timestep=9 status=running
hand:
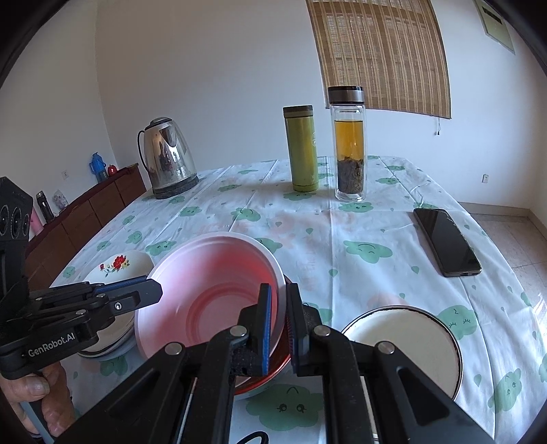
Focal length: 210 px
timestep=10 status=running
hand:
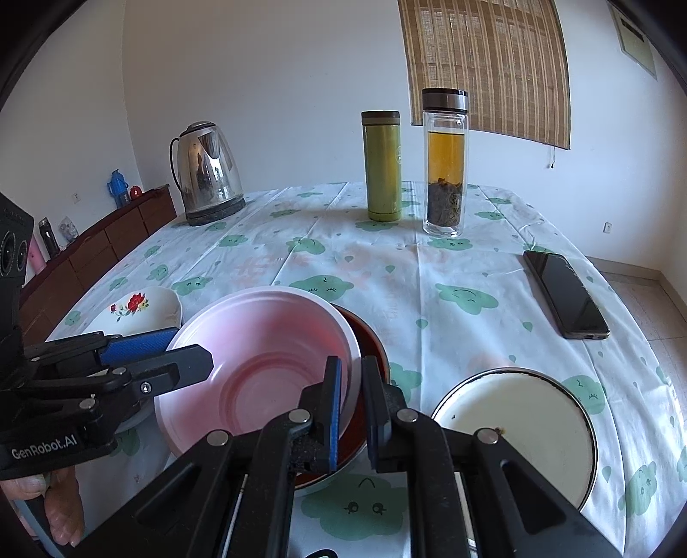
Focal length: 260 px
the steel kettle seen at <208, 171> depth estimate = 49.3 centimetres
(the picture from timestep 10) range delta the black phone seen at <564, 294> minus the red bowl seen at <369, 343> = 8.1 centimetres
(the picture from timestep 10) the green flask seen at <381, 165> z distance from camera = 37.1 centimetres
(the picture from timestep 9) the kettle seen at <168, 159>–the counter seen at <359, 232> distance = 54.5 centimetres
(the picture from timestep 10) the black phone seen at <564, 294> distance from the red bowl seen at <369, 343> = 25.3 centimetres
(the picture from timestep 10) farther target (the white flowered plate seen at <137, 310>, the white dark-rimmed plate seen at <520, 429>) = The white flowered plate
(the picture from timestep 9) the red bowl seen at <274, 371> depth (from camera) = 10.3 centimetres
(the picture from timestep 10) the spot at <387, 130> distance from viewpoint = 33.6 centimetres
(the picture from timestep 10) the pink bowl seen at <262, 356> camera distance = 17.1 centimetres
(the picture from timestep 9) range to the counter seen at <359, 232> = 29.7 centimetres
